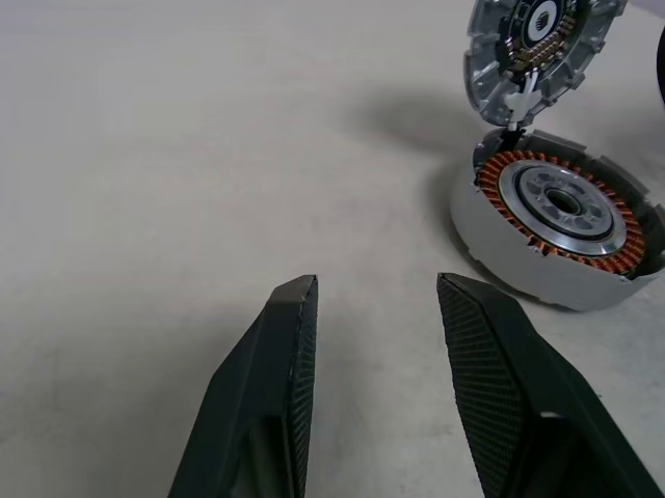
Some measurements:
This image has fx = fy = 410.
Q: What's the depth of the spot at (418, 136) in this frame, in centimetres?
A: roughly 20.2 cm
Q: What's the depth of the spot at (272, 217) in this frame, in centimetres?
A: roughly 15.5 cm
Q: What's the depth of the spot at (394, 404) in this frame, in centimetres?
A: roughly 11.6 cm
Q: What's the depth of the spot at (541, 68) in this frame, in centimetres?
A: roughly 16.3 cm
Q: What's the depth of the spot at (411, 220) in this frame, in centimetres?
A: roughly 16.6 cm
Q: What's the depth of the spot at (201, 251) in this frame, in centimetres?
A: roughly 13.9 cm
